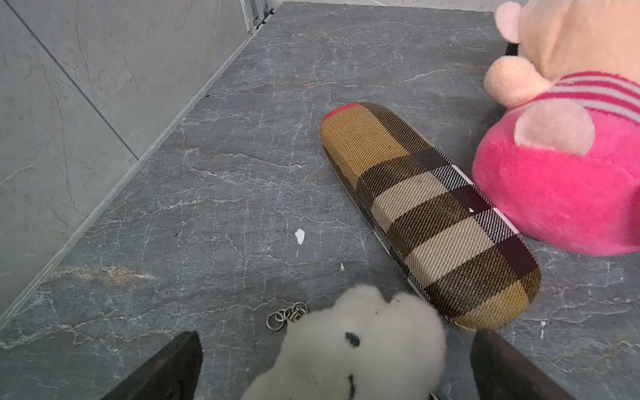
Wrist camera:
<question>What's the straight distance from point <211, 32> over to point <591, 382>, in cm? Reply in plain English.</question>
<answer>Just about 45.5 cm.</answer>
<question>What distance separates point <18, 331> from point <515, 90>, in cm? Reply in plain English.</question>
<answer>Approximately 32.1 cm.</answer>
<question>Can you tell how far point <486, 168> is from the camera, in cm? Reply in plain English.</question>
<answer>Depth: 14.2 cm.</answer>
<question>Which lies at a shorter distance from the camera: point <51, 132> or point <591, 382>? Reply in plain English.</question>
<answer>Point <591, 382>, I think.</answer>
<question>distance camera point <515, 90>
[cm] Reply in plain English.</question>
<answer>Approximately 15.1 cm.</answer>
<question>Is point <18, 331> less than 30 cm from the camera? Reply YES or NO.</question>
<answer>YES.</answer>
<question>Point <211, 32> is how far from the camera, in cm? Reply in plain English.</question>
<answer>It's roughly 36.4 cm from the lens.</answer>
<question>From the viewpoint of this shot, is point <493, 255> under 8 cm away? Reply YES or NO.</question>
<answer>NO.</answer>
